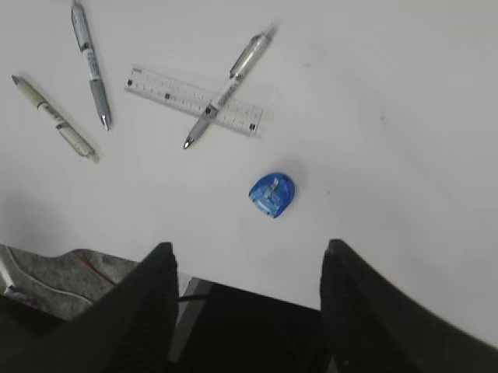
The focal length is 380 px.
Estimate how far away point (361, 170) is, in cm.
34.5
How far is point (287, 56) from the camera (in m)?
0.354
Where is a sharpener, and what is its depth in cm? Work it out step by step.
Location: (271, 195)
Edge pixels: (258, 208), (290, 177)
Size in the image = √((290 - 258)² + (208 - 177)²) = 45 px
Physical size ≈ 4.2 cm
Distance = focal length × physical size / size in the image = 380 × 4.2 / 45 = 35.5 cm
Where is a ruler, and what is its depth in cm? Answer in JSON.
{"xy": [195, 99], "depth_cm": 38.5}
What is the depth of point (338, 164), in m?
0.351
